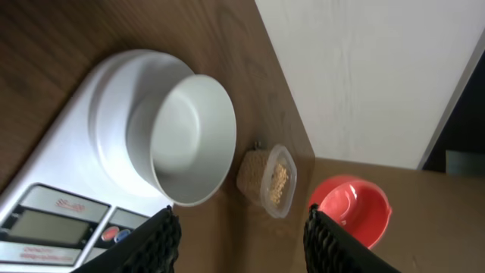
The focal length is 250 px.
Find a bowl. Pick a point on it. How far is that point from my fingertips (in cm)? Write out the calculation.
Where the fingertips would meet: pixel (242, 223), depth ≈ 9.5 cm
Bowl: pixel (180, 135), depth ≈ 26.7 cm
Ahead = object depth - fingertip depth = 26.7 - 9.5 = 17.2 cm
Right of the fingertips ≈ -6.8 cm
Down from the fingertips ≈ -3.5 cm
Distance = √(ahead² + right² + down²) = √(17.2² + (-6.8)² + (-3.5)²) = 18.8 cm
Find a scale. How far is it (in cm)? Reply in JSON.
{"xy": [78, 199], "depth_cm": 20.0}
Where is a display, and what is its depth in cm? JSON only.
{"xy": [39, 226], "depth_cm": 18.1}
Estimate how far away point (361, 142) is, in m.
0.826
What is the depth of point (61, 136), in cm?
18.4
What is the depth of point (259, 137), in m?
0.540
